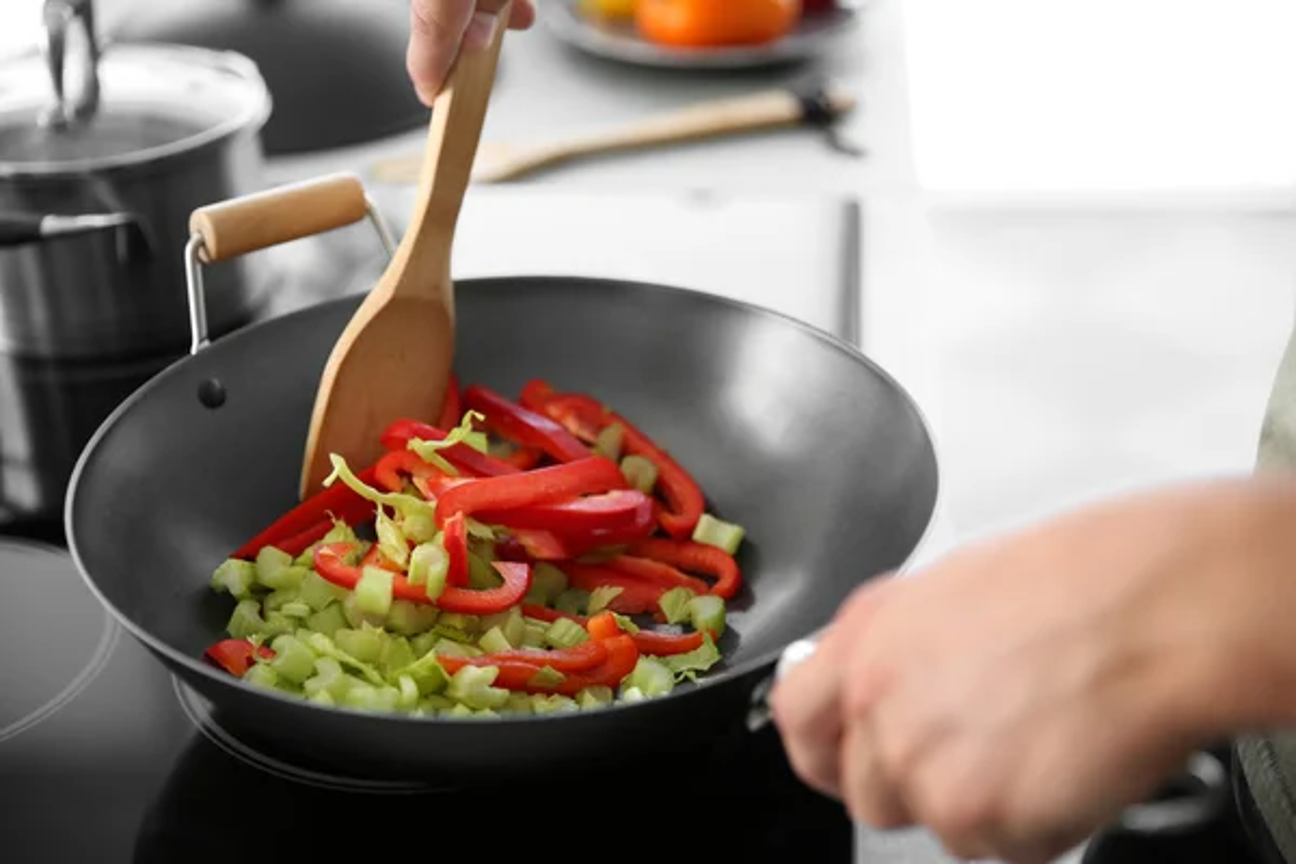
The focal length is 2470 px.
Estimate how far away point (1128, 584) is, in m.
0.60
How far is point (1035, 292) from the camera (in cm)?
123.5
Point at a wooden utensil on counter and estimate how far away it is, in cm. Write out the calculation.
Location: (633, 137)
Edge pixels: (379, 180), (854, 98)
Apparent size = √((854 − 379)² + (180 − 98)²) = 482 px
True size ≈ 25.8 cm
Distance = focal length × true size / apparent size = 2470 × 25.8 / 482 = 132.2 cm
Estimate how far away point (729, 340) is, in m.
1.00
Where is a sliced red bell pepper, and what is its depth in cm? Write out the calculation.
Location: (420, 592)
Edge pixels: (316, 567), (523, 597)
Apparent size = √((523 − 316)² + (597 − 567)²) = 209 px
True size ≈ 7.3 cm
Distance = focal length × true size / apparent size = 2470 × 7.3 / 209 = 86.3 cm
